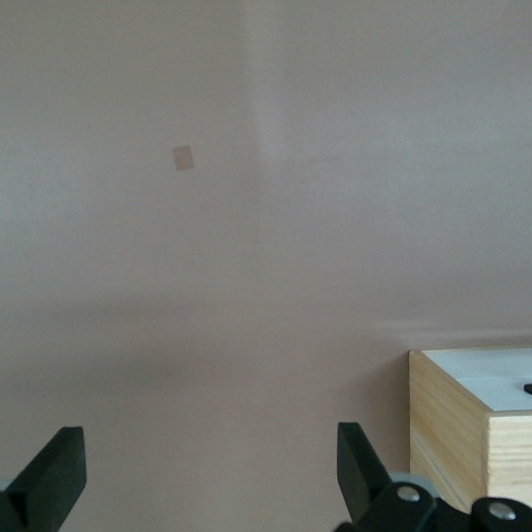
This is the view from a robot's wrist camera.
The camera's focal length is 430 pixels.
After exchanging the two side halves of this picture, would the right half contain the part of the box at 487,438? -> No.
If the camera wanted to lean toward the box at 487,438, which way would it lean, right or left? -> Right.
